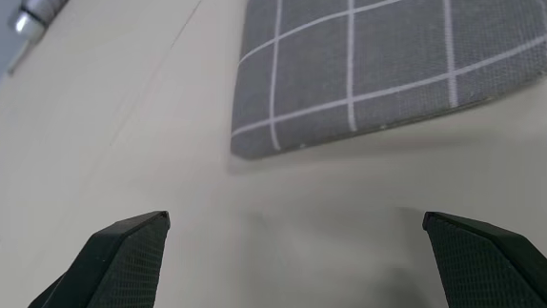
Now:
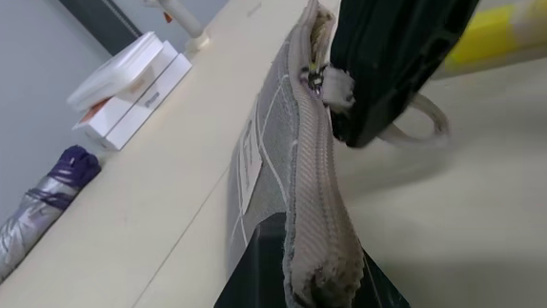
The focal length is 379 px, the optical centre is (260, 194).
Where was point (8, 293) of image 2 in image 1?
[69, 16]
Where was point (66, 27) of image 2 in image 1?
out of view
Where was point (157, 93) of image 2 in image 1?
out of view
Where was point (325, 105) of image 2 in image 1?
out of view
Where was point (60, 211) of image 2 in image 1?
out of view
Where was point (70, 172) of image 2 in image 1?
out of view
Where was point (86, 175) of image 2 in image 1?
out of view
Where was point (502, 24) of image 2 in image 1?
out of view
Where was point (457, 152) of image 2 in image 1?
out of view
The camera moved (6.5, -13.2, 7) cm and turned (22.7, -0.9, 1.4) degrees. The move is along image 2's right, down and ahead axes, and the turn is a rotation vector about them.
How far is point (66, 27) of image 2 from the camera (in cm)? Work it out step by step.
In image 1: out of view, so can't triangulate
Depth by eye ≈ 85.7 cm
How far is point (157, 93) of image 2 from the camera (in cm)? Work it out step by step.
In image 1: out of view, so can't triangulate
Depth by eye ≈ 55.8 cm
